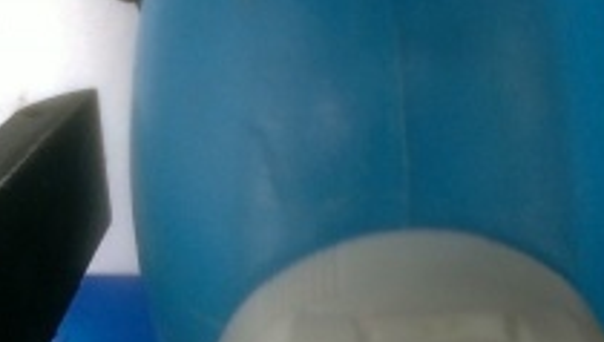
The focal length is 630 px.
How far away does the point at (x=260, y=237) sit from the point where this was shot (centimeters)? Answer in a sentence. The point at (x=260, y=237) sits about 6.0 cm away.
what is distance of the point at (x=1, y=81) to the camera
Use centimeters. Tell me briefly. Somewhere near 27.5 cm.
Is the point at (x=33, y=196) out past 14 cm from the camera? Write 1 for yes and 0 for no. 0
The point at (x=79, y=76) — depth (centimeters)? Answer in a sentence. I'd say 27.1 cm.
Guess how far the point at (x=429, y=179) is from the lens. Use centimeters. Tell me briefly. Somewhere near 5.9 cm.
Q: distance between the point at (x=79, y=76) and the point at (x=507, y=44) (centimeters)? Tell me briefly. 24.6 cm
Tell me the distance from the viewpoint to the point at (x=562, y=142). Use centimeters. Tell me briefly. Looks like 6.1 cm.
